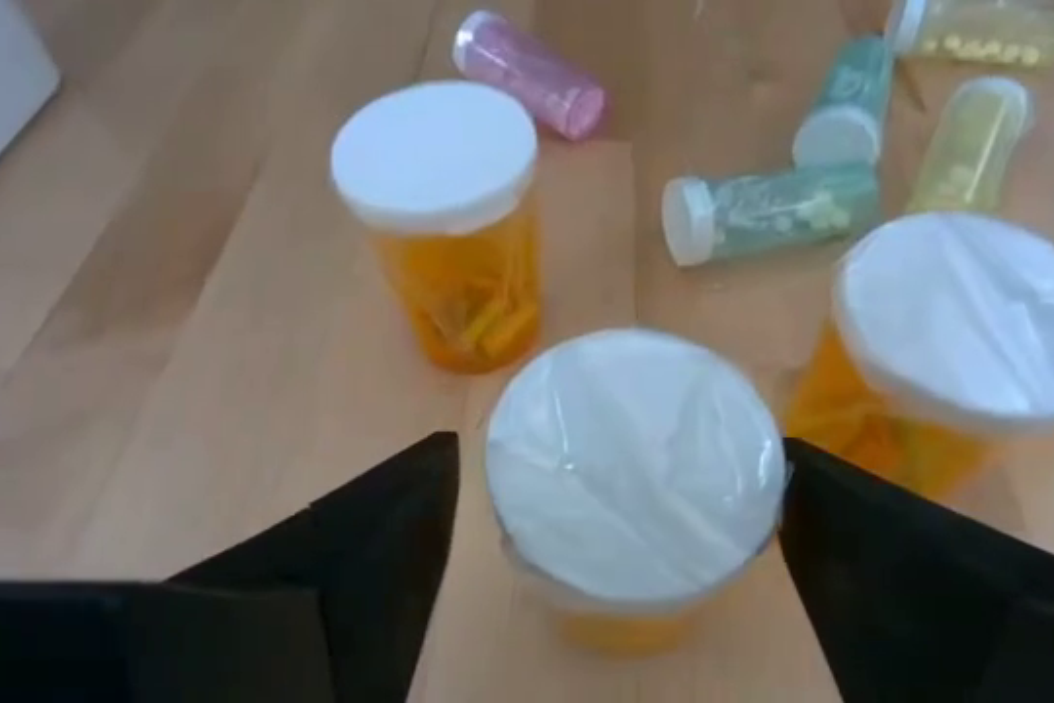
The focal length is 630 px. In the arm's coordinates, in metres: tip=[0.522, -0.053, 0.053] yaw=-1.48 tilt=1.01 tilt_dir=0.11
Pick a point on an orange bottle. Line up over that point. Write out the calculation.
Orange bottle: at (635, 485)
Going straight down, the gripper lands at: (616, 467)
Gap right in the picture ≈ 0.002 m
Gap up in the picture ≈ -0.009 m
Picture right, in the arm's axes = (cos(yaw), sin(yaw)) = (cos(-1.48), sin(-1.48)) = (0.091, -0.996)
Picture up, in the arm's axes = (-sin(yaw), cos(yaw)) = (0.996, 0.091)
Move = gap right × picture right + gap up × picture up = 0.002 × (0.091, -0.996) + (-0.009) × (0.996, 0.091) = (-0.009, -0.003) m
Target = tip + move = (0.522, -0.053) + (-0.009, -0.003) = (0.513, -0.056) m
Distance to move = √((-0.009)² + (-0.003)²) = 0.009 m
Already lined up (within 0.02 m)? 0.009 < 0.02, so yes
